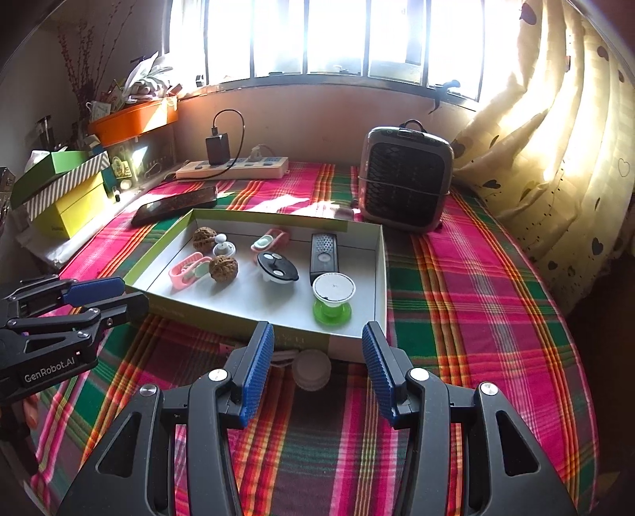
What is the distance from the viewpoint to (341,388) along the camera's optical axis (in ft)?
0.522

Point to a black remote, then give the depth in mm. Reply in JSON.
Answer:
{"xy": [324, 253], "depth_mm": 236}

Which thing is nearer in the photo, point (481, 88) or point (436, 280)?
point (436, 280)

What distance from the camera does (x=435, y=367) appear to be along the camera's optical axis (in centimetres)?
16.8

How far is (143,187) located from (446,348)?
665mm

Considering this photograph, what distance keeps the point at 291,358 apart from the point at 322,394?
34 millimetres

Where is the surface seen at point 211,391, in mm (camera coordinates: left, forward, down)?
(34, 67, 41)

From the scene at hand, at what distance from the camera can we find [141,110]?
36.8cm

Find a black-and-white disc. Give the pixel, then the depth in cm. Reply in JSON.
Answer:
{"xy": [277, 267], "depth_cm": 22.7}

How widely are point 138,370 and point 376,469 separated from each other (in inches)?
7.80

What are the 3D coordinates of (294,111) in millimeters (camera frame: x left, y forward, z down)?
(51, 495, -366)

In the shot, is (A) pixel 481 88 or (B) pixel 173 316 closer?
(B) pixel 173 316

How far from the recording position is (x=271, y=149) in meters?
0.560

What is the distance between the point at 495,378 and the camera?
0.497 ft

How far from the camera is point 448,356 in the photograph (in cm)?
17.4

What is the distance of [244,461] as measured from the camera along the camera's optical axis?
115 mm

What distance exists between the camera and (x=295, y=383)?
16.2 centimetres

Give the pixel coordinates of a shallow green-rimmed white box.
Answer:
(278, 330)

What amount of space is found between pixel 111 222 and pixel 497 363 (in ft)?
1.995

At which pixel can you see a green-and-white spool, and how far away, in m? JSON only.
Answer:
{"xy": [333, 296], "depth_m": 0.182}
